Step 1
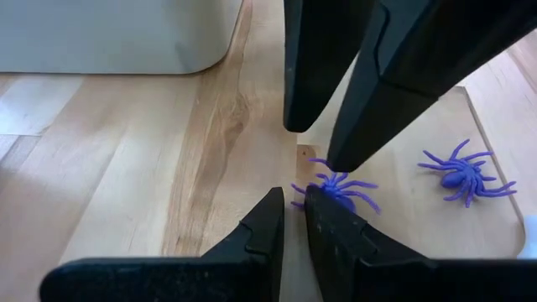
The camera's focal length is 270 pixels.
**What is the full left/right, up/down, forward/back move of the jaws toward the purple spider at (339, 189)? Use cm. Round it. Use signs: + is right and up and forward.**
(2, 0, 1)

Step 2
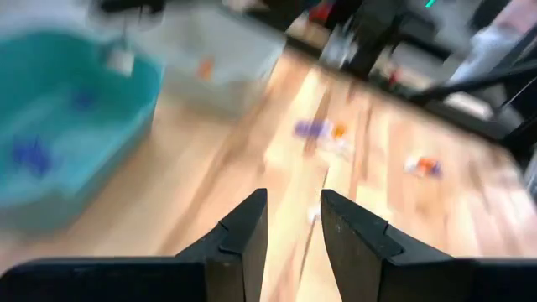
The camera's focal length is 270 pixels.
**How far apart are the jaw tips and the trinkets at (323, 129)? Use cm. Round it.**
33

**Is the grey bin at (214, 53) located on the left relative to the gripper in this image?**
yes

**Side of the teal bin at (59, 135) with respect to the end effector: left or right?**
left

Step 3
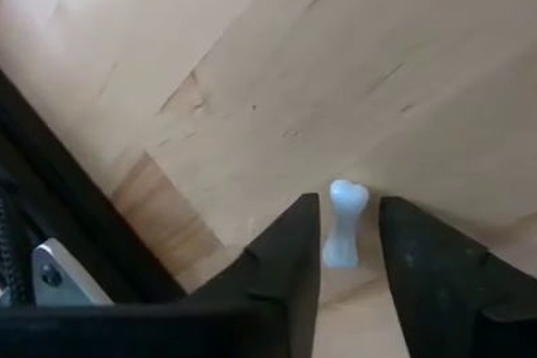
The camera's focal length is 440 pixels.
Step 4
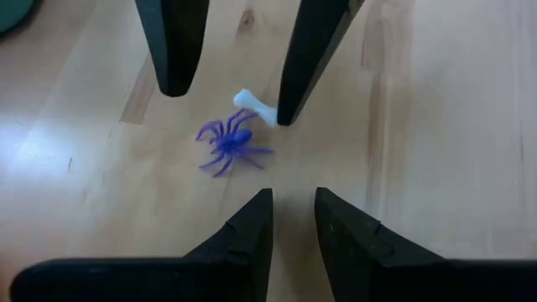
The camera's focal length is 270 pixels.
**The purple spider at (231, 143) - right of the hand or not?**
no

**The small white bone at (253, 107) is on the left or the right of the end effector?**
left

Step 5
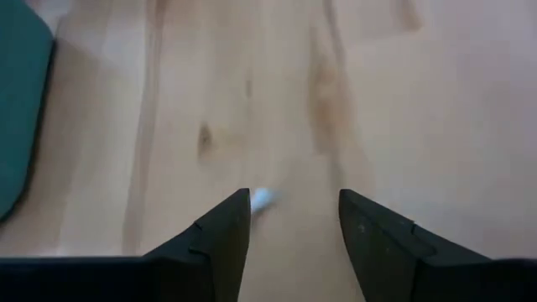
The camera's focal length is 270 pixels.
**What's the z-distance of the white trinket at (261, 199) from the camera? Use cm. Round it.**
13

